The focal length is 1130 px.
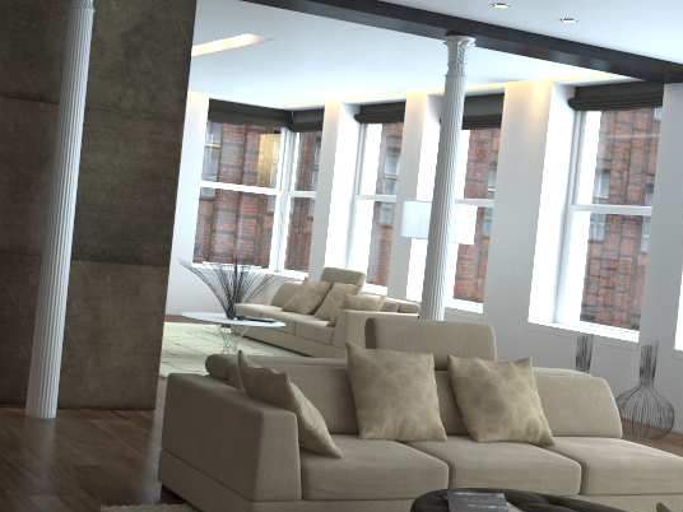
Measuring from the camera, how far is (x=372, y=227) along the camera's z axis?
14217mm

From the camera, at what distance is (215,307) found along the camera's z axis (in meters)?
15.4

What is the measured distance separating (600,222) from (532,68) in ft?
5.42

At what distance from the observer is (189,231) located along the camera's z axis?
15124mm

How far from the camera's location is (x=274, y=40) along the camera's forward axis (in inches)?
394

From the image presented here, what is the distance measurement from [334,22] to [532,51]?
1541mm

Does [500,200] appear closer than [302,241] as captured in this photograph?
Yes

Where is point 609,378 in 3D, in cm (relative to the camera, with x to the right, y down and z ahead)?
(233, 107, 1024)

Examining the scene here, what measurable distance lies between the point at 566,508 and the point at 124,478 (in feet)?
7.42

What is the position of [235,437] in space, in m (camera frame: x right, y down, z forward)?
(-0.46, 0.78, 4.84)

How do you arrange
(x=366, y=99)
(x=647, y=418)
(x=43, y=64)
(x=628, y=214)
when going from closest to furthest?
(x=43, y=64), (x=647, y=418), (x=628, y=214), (x=366, y=99)

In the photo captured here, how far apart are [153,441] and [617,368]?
4.93m

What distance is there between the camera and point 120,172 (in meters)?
7.47

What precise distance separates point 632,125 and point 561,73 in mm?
849

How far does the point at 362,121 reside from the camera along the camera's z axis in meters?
14.4

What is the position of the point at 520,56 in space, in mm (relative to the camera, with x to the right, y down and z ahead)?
(1514, -1702, 9794)

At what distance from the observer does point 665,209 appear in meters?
9.84

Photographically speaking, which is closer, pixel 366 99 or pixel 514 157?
pixel 514 157

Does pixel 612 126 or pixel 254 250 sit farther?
pixel 254 250

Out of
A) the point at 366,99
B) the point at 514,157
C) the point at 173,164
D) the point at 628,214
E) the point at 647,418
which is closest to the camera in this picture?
the point at 173,164

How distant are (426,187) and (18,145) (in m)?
6.60

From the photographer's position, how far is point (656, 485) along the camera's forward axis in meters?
5.87

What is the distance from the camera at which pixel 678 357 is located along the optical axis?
9623mm
